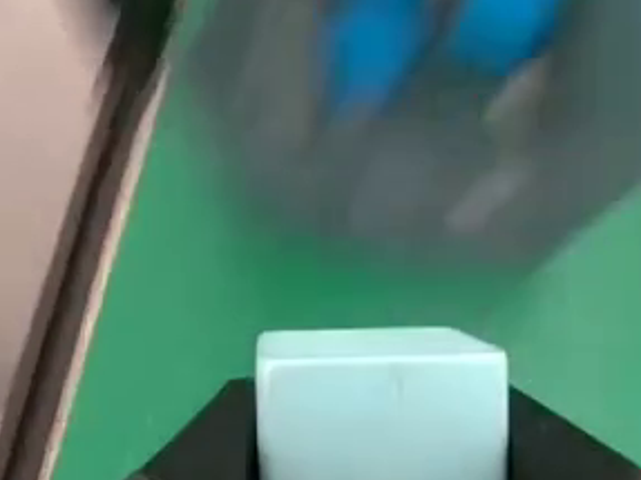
Operator: Give me the depth of the mint block at pixel x=383, y=465.
Robot: The picture puts the mint block at pixel x=383, y=465 at a depth of 7.9 centimetres.
Operator: hey which is further back, pixel x=579, y=414 or pixel x=454, y=10
Robot: Checking pixel x=579, y=414 against pixel x=454, y=10, the farther from the camera turns out to be pixel x=454, y=10.
Operator: How far away from the viewer does pixel x=606, y=440 sit?
Robot: Along the camera's viewing axis, pixel x=606, y=440 is 22.4 centimetres out.
Operator: Would you say pixel x=470, y=177 is behind pixel x=586, y=240, depth-wise, from the camera's view? Reply YES or NO.
Robot: NO
Operator: how far apart pixel x=579, y=414 and pixel x=550, y=188
Robot: The real-world distance between pixel x=579, y=414 and pixel x=550, y=188 is approximately 7.2 centimetres.
Operator: Tell me the distance from the viewpoint to pixel x=237, y=206.
Robot: Pixel x=237, y=206 has a depth from the camera of 25.8 centimetres.
